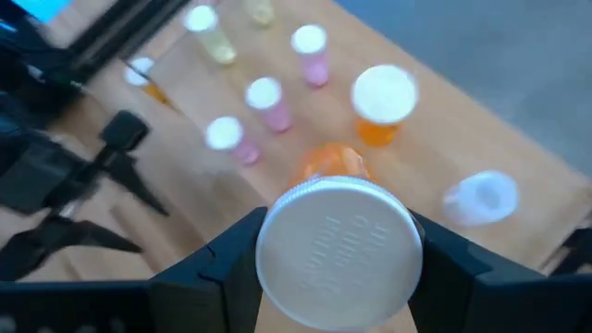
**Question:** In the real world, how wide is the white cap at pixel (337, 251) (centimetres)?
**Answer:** 4.3 cm

